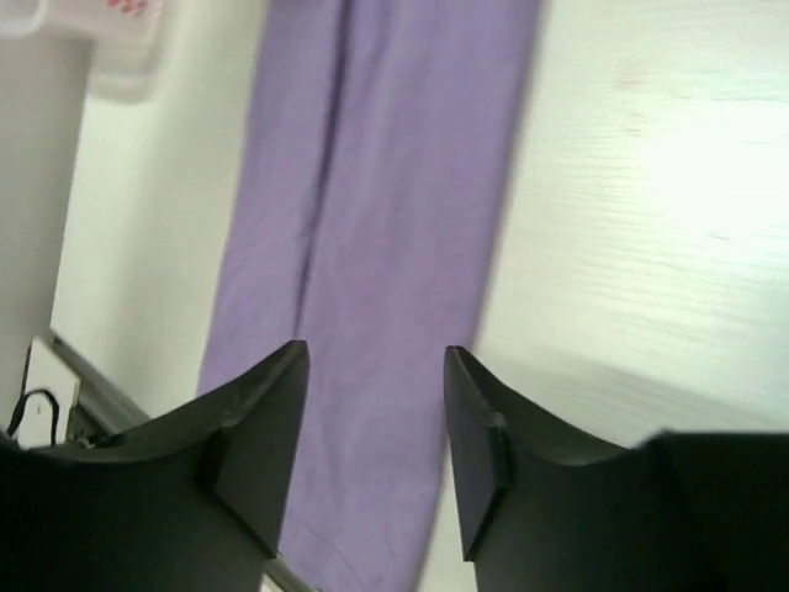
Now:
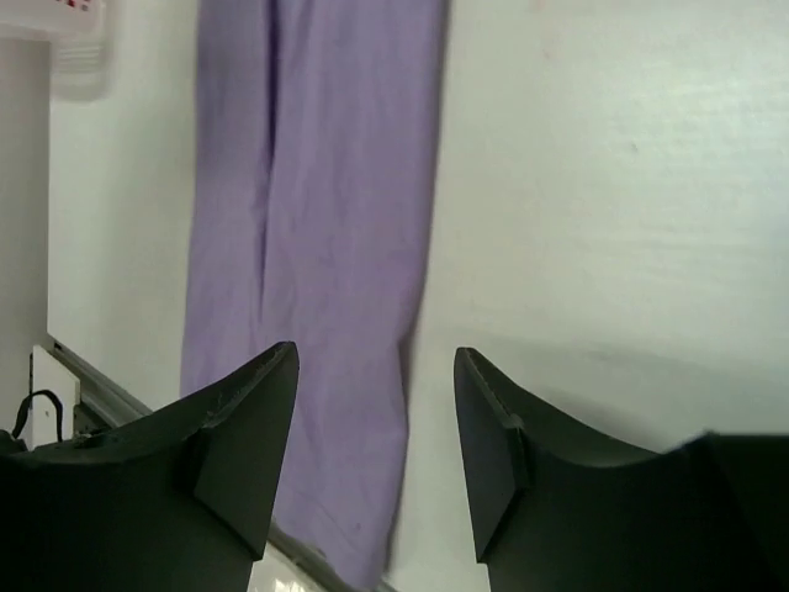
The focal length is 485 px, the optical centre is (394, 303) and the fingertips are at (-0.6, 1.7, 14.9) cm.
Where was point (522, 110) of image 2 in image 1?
[599, 180]
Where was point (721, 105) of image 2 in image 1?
out of view
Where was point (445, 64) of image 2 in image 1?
[522, 125]
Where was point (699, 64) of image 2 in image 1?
out of view
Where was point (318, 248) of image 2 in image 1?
[366, 285]
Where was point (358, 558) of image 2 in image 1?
out of view
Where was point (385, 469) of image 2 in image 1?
[413, 522]
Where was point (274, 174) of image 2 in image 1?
[325, 206]
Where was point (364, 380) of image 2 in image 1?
[400, 427]
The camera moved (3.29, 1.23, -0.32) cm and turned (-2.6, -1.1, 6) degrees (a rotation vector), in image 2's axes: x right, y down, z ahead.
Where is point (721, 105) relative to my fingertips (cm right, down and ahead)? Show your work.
Same point in image 1: out of view, so can't triangulate
Estimated depth: about 15.9 cm
Right of the camera: about 10.9 cm
Down from the camera: about -6.6 cm
Offset = (right, down, depth) - fingertips = (10.9, -6.6, 15.9) - (-0.6, 1.7, 14.9) = (11.5, -8.3, 1.0) cm
Is that point where the fingertips would close? no
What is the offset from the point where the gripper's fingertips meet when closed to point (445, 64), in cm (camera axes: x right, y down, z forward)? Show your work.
Same point in image 1: (522, 125)
Lens distortion: small
Without the rotation = (522, 125) rotated by (2.6, 1.1, -6) degrees = (514, 85)
Shift in x = 514 - 445 = 69 px
Pixels from centre = 514 - 394 = 120 px
Depth = (focal length * move right - pixels from centre * move ahead) / shift = (485 * 3.29 - 120 * (-0.32)) / 69 = (1595.65 - (-38.4)) / 69 = 1634.05 / 69 = 23.7 cm
Right of the camera = (x - centre x) * depth / focal length = (445 - 394) * 23.7 / 485 = 2.5 cm
Down from the camera = (y - centre y) * depth / focal length = (64 - 303) * 23.7 / 485 = -11.7 cm
Offset = (right, down, depth) - fingertips = (2.5, -11.7, 23.7) - (-0.6, 1.7, 14.9) = (3.1, -13.4, 8.8) cm
Is that point where the fingertips would close? no
